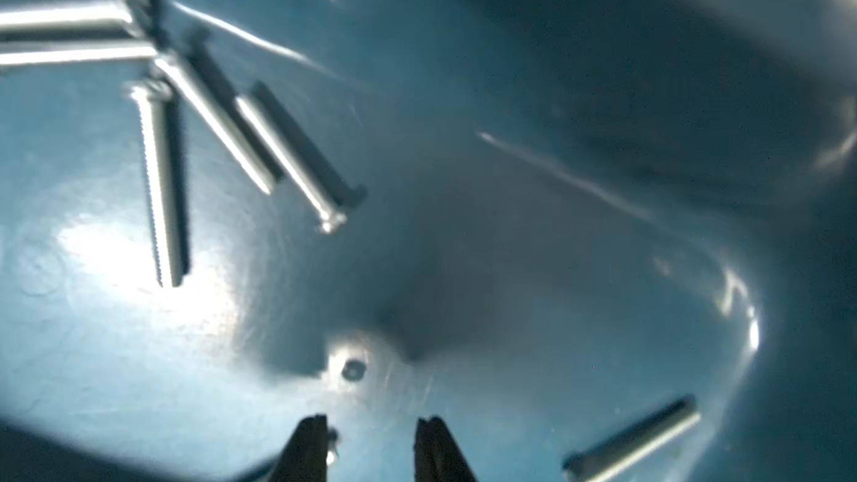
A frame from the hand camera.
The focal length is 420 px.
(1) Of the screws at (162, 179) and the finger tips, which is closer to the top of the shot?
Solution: the screws at (162, 179)
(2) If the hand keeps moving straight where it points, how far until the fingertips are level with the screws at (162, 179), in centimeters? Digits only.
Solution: 2.0
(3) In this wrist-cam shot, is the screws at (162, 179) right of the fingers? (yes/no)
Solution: no
